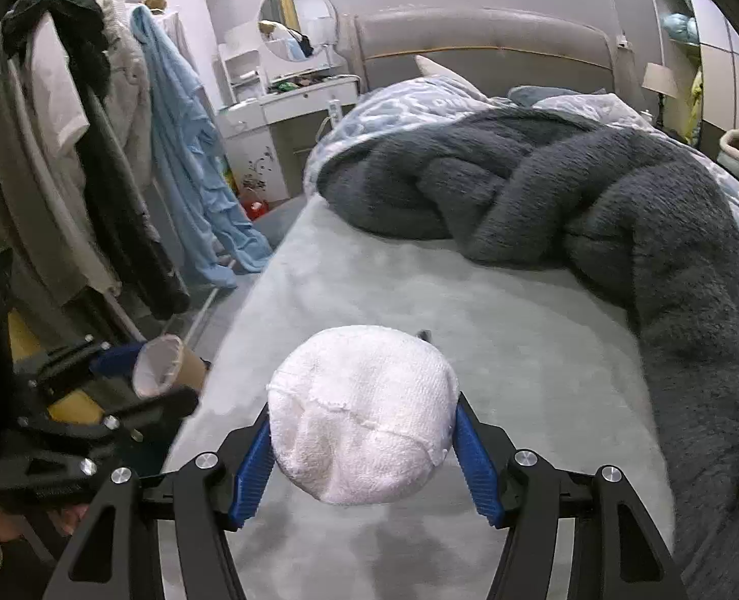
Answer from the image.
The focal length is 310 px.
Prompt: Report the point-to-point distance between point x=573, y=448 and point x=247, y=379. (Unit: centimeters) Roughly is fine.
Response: 27

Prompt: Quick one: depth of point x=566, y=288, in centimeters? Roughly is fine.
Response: 27

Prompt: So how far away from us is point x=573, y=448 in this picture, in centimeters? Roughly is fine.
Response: 16

